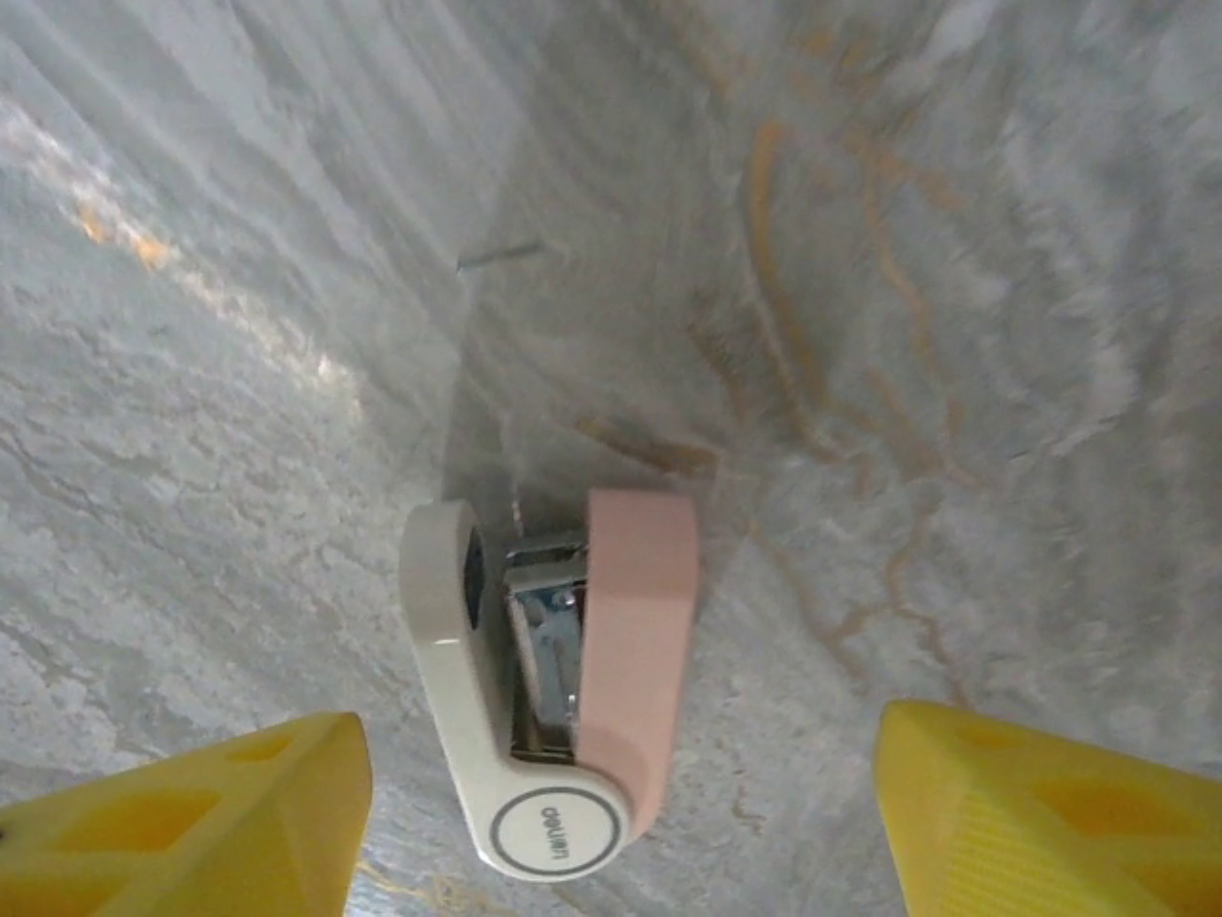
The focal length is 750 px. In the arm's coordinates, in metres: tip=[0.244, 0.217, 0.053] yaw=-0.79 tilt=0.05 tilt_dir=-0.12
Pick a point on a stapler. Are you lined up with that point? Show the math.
Stapler: pixel (640, 650)
Spot straight below the gripper: (616, 659)
Error right in the image ~ 0.003 m
Error up in the image ~ 0.001 m
Image right, in the arm's axes = (cos(yaw), sin(yaw)) = (cos(-0.79), sin(-0.79)) = (0.704, -0.710)
Image up, in the arm's axes = (-sin(yaw), cos(yaw)) = (0.710, 0.704)
Move = error right * image right + error up * image up = 0.003 * (0.704, -0.710) + 0.001 * (0.710, 0.704) = (0.003, -0.001) m
Target = tip + move = (0.244, 0.217) + (0.003, -0.001) = (0.247, 0.216) m
Distance to move = sqrt(0.003**2 + (-0.001)**2) = 0.003 m
Lined up (within 0.02 m)? 0.003 < 0.02, so yes
